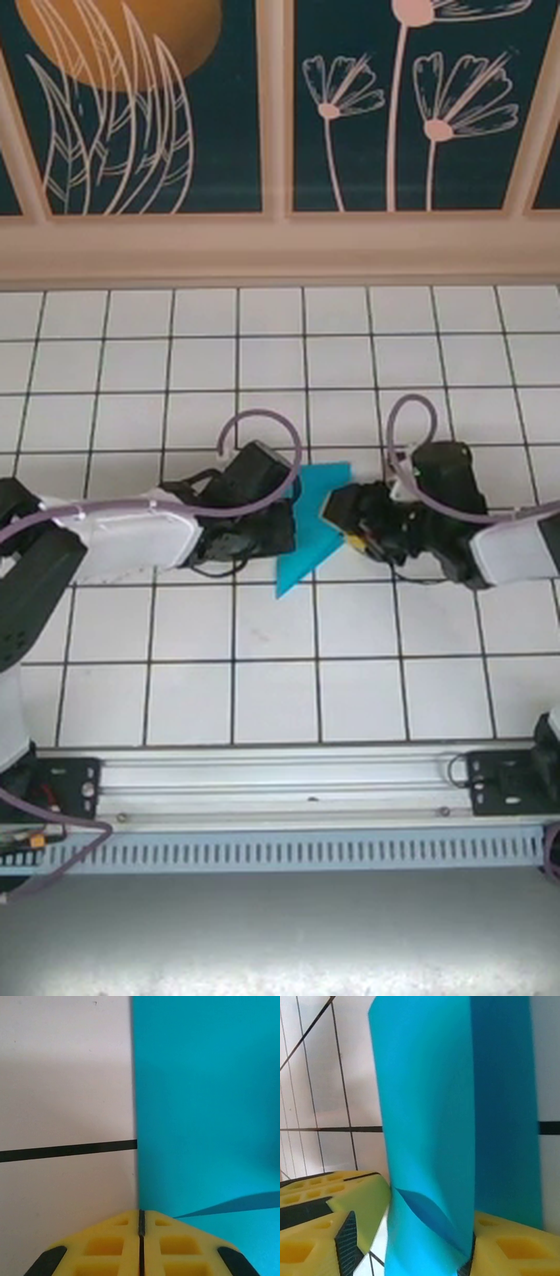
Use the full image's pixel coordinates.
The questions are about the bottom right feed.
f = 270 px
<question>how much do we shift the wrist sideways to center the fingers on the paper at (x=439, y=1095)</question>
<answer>Looks like 0.015m right.</answer>
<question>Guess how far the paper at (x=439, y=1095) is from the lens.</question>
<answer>Somewhere near 0.109m.</answer>
